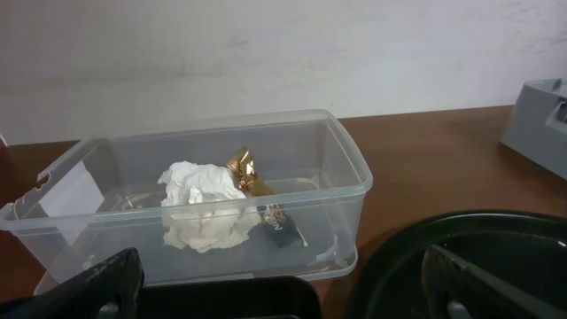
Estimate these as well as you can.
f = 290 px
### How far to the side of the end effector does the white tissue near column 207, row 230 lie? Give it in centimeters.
6.5 centimeters to the left.

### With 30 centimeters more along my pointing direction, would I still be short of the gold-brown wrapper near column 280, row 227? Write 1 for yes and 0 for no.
0

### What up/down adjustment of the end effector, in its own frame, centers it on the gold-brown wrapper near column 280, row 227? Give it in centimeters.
9.2 centimeters down.

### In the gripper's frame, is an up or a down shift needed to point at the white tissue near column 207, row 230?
Down.

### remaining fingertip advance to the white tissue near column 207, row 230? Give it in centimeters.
12.4 centimeters.

